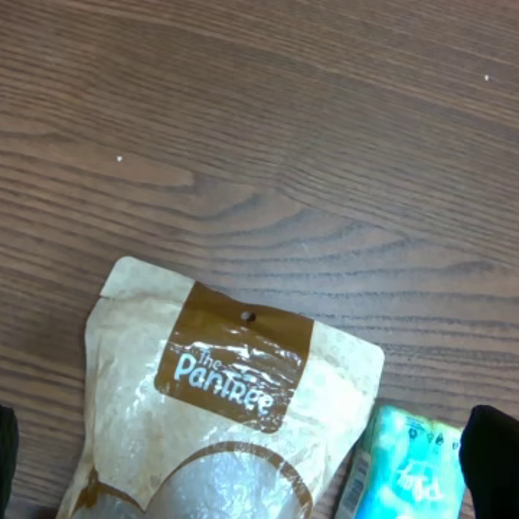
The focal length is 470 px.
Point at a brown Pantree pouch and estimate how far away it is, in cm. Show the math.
Pixel: (231, 387)
Edges: (86, 387), (364, 428)
Span in pixels = √((364 - 86)² + (428 - 387)²) = 281 px
Actual span ≈ 14.2 cm
Distance = focal length · actual span / span in pixels = 470 · 14.2 / 281 = 23.8 cm
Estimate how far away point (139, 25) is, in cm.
28.5
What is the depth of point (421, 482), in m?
0.230
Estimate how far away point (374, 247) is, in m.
0.276
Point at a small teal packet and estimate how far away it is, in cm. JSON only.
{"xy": [404, 485], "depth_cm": 22.9}
